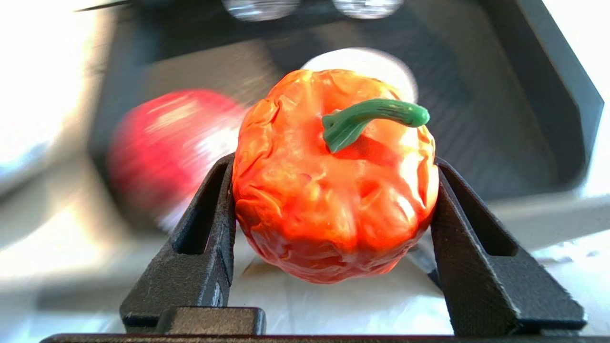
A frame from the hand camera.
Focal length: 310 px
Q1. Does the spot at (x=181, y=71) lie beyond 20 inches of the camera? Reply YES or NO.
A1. NO.

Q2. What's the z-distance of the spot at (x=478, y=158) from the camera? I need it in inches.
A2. 11.0

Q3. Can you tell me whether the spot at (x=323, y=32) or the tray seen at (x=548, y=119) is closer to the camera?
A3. tray seen at (x=548, y=119)

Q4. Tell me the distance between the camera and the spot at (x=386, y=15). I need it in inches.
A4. 13.5

